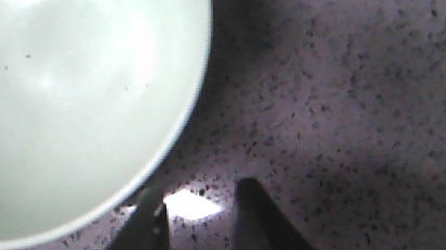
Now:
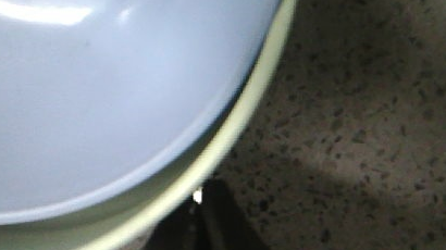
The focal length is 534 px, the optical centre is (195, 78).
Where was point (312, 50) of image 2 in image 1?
[236, 81]
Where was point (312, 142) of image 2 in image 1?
[236, 147]
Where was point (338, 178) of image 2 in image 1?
[254, 173]
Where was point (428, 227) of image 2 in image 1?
[315, 206]
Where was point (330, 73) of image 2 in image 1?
[248, 97]
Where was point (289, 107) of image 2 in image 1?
[220, 121]
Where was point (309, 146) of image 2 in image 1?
[233, 150]
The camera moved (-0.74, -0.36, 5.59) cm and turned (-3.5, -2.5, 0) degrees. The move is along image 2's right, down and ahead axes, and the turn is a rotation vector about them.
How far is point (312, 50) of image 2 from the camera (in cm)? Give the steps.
Match in image 1: (236, 81)
Lens distortion: small
Corrected for the turn = (236, 81) rotated by (3.5, 2.5, 0) degrees = (260, 48)
Shift in x = 260 - 312 = -52 px
Pixels from centre = 260 - 195 = 65 px
Depth = (focal length * move right - pixels from centre * move ahead) / shift = (534 * (-0.74) - 65 * 5.59) / (-52) = (-395.16 - 363.35) / (-52) = -758.51 / (-52) = 14.6 cm
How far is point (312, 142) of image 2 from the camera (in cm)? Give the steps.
Match in image 1: (236, 147)
Lens distortion: small
Corrected for the turn = (236, 147) rotated by (3.5, 2.5, 0) degrees = (259, 114)
Shift in x = 259 - 312 = -53 px
Pixels from centre = 259 - 195 = 64 px
Depth = (focal length * move right - pixels from centre * move ahead) / shift = (534 * (-0.74) - 64 * 5.59) / (-53) = (-395.16 - 357.76) / (-53) = -752.92 / (-53) = 14.2 cm
